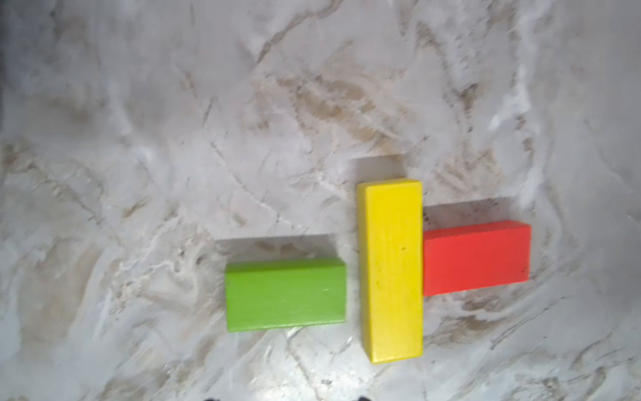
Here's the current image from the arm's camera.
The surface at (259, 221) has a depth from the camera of 17.2 centimetres.
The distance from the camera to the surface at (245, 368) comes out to 18.1 centimetres.
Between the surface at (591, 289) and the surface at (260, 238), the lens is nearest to the surface at (260, 238).
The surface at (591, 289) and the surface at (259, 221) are 20.8 centimetres apart.
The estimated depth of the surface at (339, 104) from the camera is 17.4 centimetres.
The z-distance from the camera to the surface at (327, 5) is 16.6 centimetres.
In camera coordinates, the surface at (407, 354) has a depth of 18.7 centimetres.
